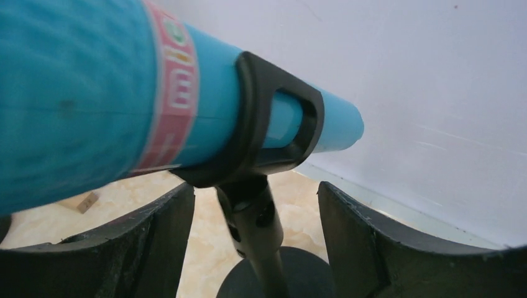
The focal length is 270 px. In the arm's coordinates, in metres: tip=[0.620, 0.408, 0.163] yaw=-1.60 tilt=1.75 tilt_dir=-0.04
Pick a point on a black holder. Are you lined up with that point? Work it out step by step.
Black holder: at (237, 171)
Going straight down, the gripper lands at: (272, 291)
Gap right in the image ≈ 0.002 m
Gap up in the image ≈ -0.051 m, after correcting for the viewing angle (in raw pixels, the point is above the landing spot)
Image right, in the arm's axes = (cos(yaw), sin(yaw)) = (cos(-1.60), sin(-1.60)) = (-0.029, -1.000)
Image up, in the arm's axes = (-sin(yaw), cos(yaw)) = (1.000, -0.029)
Move = gap right × image right + gap up × image up = 0.002 × (-0.029, -1.000) + (-0.051) × (1.000, -0.029) = (-0.051, -0.001) m
New position = tip + move = (0.620, 0.408) + (-0.051, -0.001) = (0.569, 0.407) m
Length of the move = √((-0.051)² + (-0.001)²) = 0.051 m
Lined up (within 0.02 m)? 0.051 ≥ 0.02, so no
